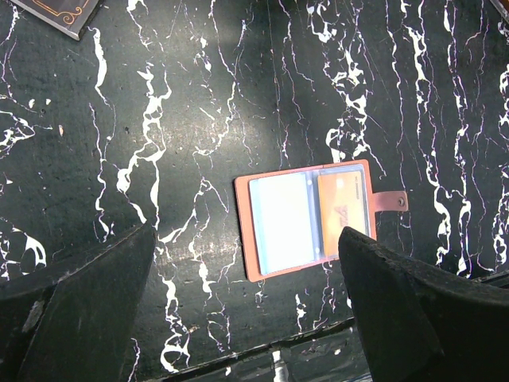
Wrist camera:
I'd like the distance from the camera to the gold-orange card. Somewhere near 333 mm.
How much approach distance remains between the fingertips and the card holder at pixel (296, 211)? Roughly 110 mm ahead of the tips.
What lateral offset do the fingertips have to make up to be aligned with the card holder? Roughly 49 mm right for the card holder.
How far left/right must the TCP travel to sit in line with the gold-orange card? 98 mm right, approximately.
